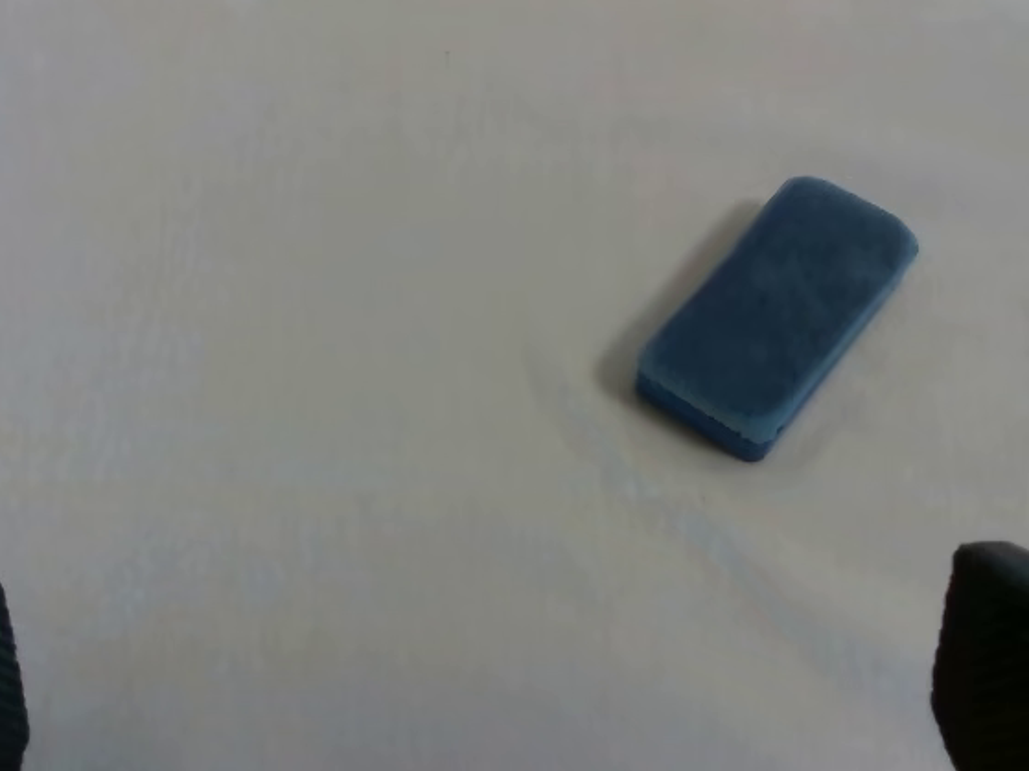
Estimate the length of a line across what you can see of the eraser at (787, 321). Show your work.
Real size ≈ 5.4 cm
Opposite edges: (717, 267), (839, 362)
Size in pixels = √((839 - 717)² + (362 - 267)²) = 155 px
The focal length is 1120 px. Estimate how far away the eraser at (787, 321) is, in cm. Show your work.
Depth = focal length · real size / size in pixels = 1120 · 5.4 / 155 = 39.0 cm
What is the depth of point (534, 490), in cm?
38.7
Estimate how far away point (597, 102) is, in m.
0.466
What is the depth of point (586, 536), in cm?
37.9
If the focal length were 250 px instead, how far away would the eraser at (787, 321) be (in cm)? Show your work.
Depth = focal length · real size / size in pixels = 250 · 5.4 / 155 = 8.7 cm
